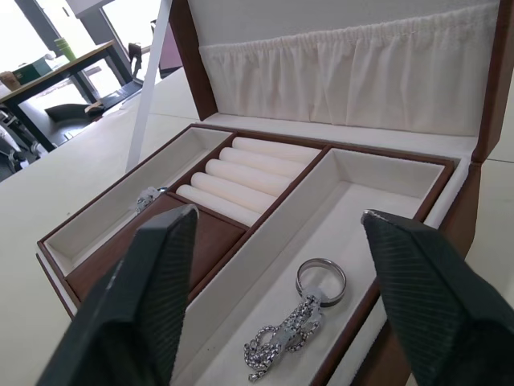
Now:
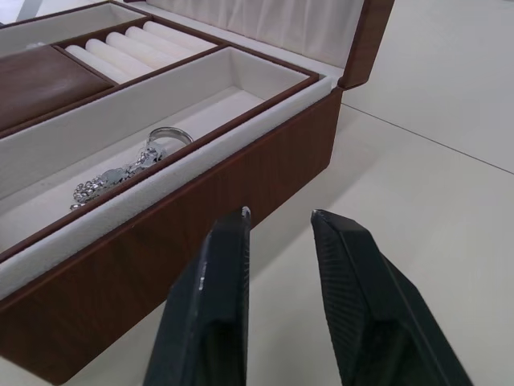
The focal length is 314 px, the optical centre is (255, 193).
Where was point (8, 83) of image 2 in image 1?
hidden
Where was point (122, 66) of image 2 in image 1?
[238, 199]
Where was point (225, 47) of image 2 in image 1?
[328, 150]
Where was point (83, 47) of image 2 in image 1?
[190, 184]
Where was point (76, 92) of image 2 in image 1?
[215, 247]
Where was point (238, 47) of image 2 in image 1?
[342, 146]
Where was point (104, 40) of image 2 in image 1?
[205, 171]
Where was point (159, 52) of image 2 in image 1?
[264, 173]
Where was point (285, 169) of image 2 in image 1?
hidden
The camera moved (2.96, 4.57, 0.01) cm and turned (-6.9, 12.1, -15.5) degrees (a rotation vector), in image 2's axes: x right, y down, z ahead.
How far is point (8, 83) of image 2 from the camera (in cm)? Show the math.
In image 1: hidden, so can't triangulate
Depth by eye ≈ 15.1 cm
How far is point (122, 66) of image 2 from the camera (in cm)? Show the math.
In image 1: (238, 199)
Lens distortion: small
Without the rotation = (238, 199) rotated by (6.9, -12.1, 15.5) degrees = (174, 147)
Parallax in y = 147 − 66 = 81 px
Pixels from centre = 147 − 193 = -46 px
Depth = (focal length × move down − pixels from centre × move ahead) ÷ parallax = (314 × 4.57 − (-46) × 0.01) ÷ 81 = (1434.98 − (-0.46)) ÷ 81 = 1435.44 ÷ 81 = 17.7 cm
